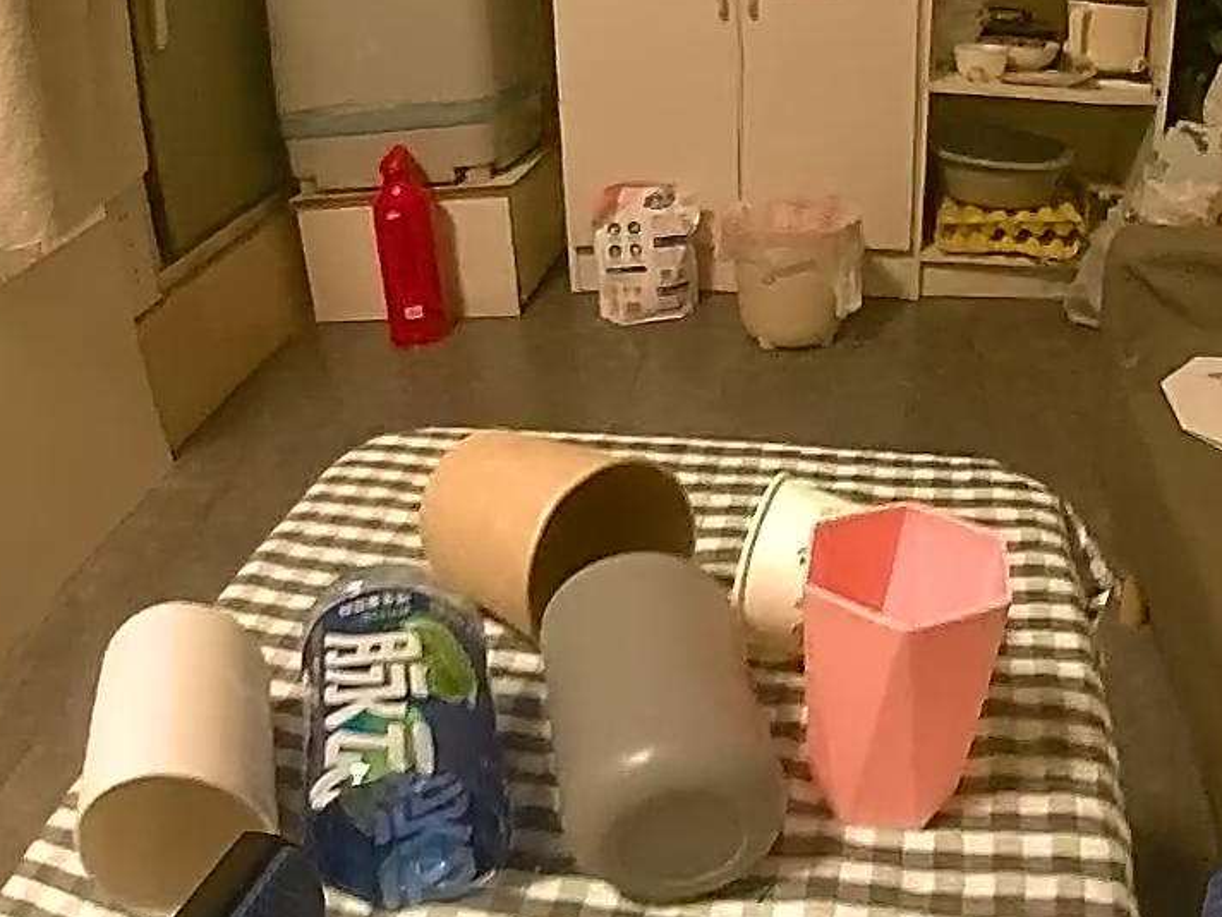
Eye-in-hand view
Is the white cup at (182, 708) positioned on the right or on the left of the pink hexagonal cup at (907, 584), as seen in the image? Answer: Left
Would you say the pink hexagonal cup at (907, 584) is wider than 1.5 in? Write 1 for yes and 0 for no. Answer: 1
